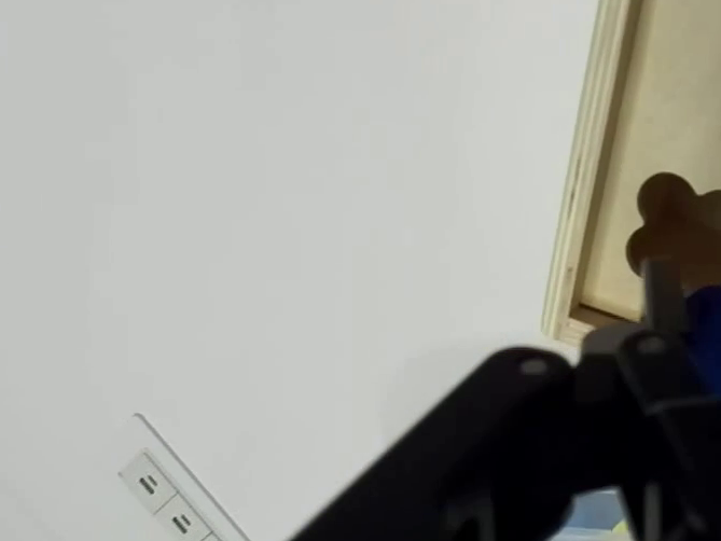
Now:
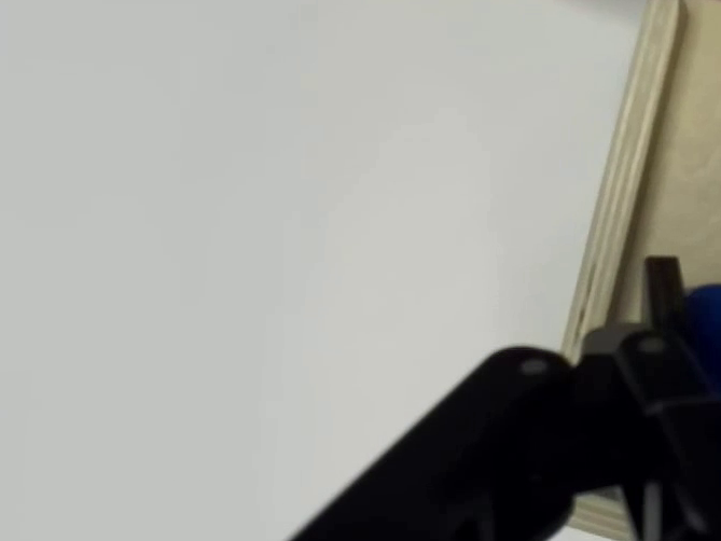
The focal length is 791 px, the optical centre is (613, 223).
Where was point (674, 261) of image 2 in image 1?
on the gripper
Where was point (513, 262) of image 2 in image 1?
[553, 93]
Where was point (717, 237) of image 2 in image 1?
[681, 136]
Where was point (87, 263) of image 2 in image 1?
[205, 91]
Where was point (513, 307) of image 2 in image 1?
[555, 133]
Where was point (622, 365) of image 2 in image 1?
on the gripper
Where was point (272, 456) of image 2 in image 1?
[375, 248]
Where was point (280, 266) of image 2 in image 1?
[359, 95]
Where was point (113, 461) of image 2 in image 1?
[258, 248]
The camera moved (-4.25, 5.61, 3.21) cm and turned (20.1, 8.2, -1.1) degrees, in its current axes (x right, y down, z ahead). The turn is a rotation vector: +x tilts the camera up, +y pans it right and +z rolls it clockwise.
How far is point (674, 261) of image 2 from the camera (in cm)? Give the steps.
In image 1: it moves with the camera, so can't triangulate
Estimated depth ≈ 16.1 cm
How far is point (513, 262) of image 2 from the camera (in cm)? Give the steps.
In image 1: (553, 93)
Lens distortion: small
Corrected for the turn = (553, 93) rotated by (-20.1, -8.2, 1.1) degrees = (435, 372)
Disparity in y = 372 - 262 = 110 px
Pixels from centre = 372 - 223 = 149 px
Depth = (focal length · move down - pixels from centre · move ahead) / disparity = (791 · 5.61 - 149 · 3.21) / 110 = (4437.51 - 478.29) / 110 = 3959.22 / 110 = 36.0 cm
